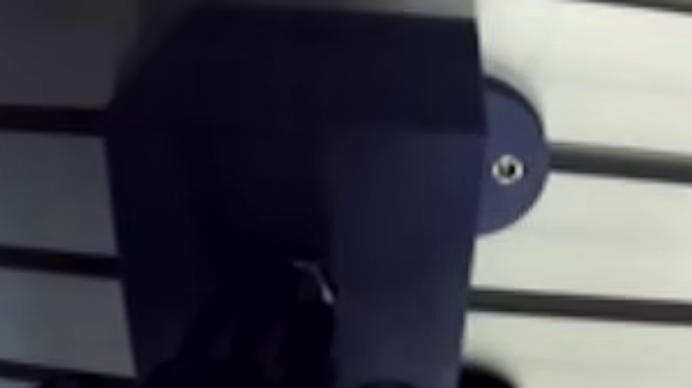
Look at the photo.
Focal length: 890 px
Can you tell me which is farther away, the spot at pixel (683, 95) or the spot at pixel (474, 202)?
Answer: spot at pixel (683, 95)
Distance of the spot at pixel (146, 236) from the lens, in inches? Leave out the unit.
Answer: 7.1
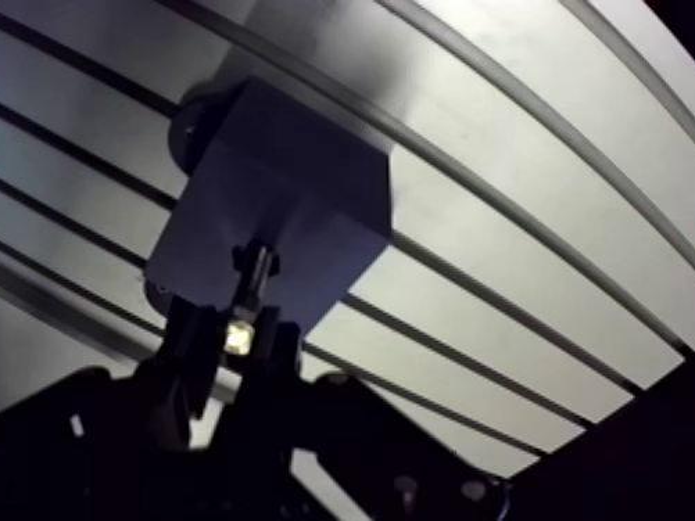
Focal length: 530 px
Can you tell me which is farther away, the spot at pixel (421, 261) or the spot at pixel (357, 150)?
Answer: spot at pixel (421, 261)
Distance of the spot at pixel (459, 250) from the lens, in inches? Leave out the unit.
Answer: 11.0
